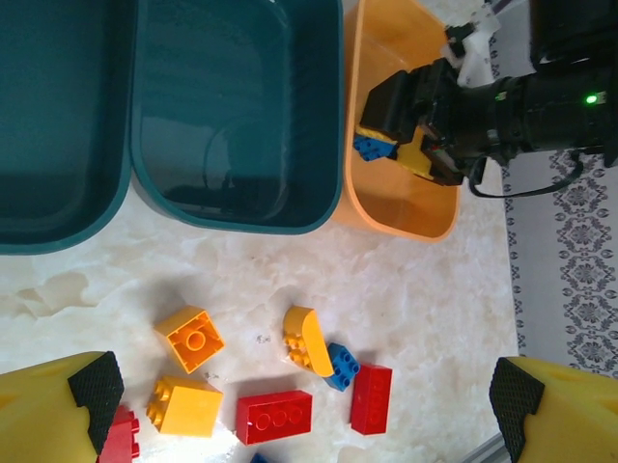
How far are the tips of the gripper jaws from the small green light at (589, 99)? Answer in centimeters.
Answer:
I'd put it at 25.4 cm.
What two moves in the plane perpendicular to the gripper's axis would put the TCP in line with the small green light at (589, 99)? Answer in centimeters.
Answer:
The gripper should go 17.6 cm to the right and 4.5 cm up.
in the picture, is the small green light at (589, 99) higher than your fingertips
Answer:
Yes.
